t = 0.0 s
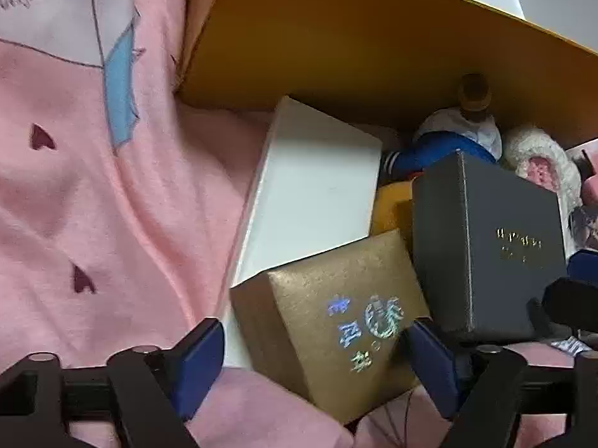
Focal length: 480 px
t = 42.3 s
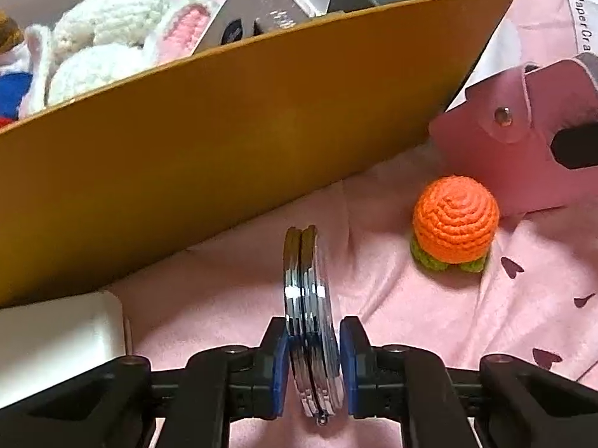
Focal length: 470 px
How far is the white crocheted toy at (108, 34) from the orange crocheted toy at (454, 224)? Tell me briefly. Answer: I get 175 mm.
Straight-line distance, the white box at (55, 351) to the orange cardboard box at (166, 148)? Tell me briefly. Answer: roughly 87 mm
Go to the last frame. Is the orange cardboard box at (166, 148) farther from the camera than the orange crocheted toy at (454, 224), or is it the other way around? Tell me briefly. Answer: The orange crocheted toy.
